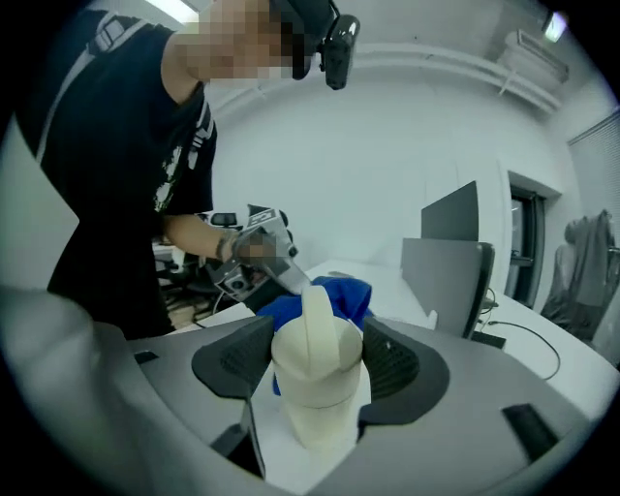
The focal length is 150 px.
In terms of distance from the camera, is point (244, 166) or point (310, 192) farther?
point (244, 166)

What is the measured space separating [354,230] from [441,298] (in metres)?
1.029

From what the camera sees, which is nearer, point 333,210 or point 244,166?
point 333,210

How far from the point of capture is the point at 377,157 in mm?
1144

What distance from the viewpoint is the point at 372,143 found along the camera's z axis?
1145 mm

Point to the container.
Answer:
(316, 372)

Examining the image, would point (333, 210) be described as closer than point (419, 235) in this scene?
No

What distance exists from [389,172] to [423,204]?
1.301 ft

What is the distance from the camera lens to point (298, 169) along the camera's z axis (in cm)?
147.0

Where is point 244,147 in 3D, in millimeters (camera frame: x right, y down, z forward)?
(-1023, -1450, 1802)

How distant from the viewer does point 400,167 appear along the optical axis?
3.527ft

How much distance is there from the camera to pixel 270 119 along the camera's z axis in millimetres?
1578

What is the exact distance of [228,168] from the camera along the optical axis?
1.980 meters

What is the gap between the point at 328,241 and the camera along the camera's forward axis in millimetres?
1399

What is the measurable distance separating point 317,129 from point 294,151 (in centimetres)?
34.7

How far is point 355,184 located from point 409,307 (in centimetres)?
111.1

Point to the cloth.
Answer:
(341, 291)

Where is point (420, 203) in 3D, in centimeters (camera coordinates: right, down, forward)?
(88.3, -35.2, 103.8)

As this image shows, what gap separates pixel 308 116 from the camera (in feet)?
4.483
